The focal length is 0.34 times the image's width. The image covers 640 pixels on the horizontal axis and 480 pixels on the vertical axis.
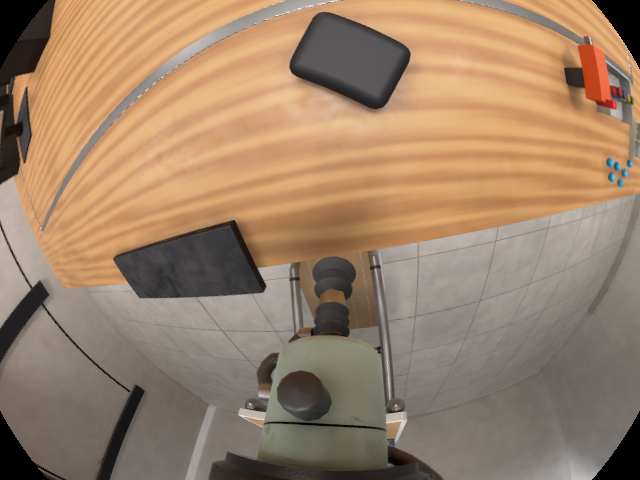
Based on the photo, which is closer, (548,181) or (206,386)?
(548,181)

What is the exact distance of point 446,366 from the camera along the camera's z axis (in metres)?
2.054

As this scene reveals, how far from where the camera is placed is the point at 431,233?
0.326m

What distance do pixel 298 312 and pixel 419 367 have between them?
194.9cm

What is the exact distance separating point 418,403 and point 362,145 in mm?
4367

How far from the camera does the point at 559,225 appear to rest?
3.282 ft

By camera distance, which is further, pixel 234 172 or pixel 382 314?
pixel 382 314

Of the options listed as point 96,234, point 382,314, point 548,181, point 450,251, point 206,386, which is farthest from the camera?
point 206,386

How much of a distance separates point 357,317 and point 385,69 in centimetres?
141.2

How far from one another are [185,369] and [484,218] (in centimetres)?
443.8

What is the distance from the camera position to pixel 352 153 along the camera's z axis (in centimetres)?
27.6

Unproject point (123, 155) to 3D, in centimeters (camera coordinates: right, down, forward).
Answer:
(-39.2, -16.9, 28.8)

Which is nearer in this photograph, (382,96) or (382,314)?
(382,96)

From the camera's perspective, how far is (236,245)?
344 mm

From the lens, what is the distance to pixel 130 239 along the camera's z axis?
0.397m

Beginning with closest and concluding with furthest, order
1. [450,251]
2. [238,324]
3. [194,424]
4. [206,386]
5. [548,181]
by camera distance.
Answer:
1. [548,181]
2. [450,251]
3. [238,324]
4. [206,386]
5. [194,424]

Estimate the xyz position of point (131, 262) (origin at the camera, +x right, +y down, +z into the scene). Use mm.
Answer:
(-478, 57, 408)

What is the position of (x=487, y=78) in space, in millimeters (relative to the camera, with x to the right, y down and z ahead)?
(241, -232, 186)

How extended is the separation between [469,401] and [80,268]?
621.8 cm

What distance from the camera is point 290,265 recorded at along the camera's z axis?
116.3 cm

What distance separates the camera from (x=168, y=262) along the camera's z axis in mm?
386

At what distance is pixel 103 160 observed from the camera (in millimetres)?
292

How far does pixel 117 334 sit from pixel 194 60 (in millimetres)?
4993
